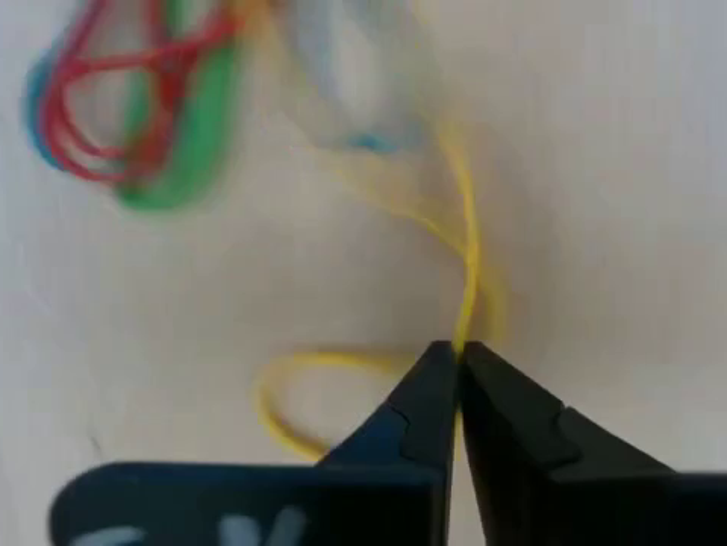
The camera sees pixel (124, 296) at a depth of 12.4 cm.
The camera is separated from pixel (665, 305) by 10.7 cm.
A string stretched from pixel (124, 296) to pixel (120, 31) would measure 6.0 cm.
Pixel (224, 301) has a depth from the camera of 12.1 cm.
Measured in 3D, the distance from pixel (592, 120) to pixel (665, 305) is 4.5 cm.
The camera's distance to pixel (703, 266) comes out to 10.4 cm.
